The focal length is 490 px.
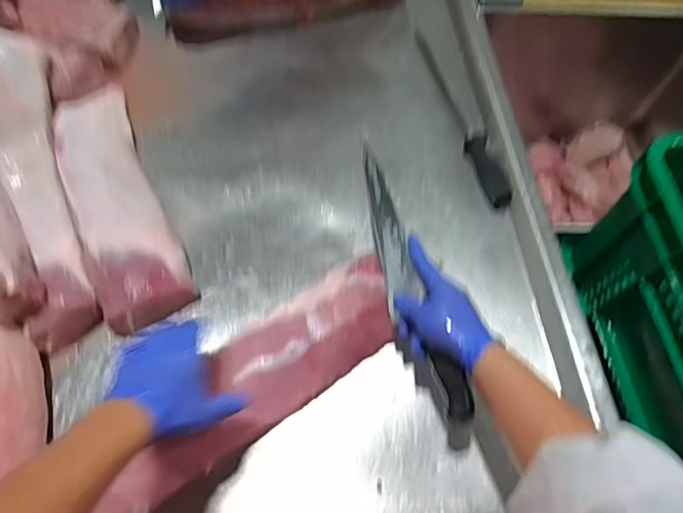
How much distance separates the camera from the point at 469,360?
1.568ft

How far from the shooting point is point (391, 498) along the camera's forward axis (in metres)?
0.56

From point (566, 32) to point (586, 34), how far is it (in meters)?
0.06

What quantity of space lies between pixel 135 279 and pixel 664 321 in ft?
2.08

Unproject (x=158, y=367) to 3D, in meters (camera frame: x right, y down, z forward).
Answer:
(-0.176, 0.107, 0.475)

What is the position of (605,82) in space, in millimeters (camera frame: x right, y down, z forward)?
(775, -511, 1443)

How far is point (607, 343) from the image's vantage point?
0.66m

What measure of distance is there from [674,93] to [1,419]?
1607 millimetres

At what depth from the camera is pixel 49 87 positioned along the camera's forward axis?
0.76 metres

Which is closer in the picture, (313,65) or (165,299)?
(165,299)

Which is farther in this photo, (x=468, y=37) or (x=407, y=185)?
(x=468, y=37)

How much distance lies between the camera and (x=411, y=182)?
30.21 inches

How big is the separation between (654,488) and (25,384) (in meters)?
0.64

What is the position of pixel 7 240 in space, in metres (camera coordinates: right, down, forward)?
(-0.415, -0.019, 0.610)

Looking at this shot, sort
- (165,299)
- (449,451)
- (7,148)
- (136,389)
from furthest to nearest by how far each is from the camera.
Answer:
1. (7,148)
2. (165,299)
3. (449,451)
4. (136,389)

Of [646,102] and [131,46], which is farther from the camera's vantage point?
[646,102]

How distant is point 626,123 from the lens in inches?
57.83

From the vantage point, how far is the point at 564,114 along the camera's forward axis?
1.57 meters

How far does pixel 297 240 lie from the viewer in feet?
2.36

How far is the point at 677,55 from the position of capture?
1.26 meters

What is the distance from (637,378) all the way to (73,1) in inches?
45.00

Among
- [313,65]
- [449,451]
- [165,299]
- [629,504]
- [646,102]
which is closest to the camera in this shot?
[629,504]

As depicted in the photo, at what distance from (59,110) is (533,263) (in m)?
0.75
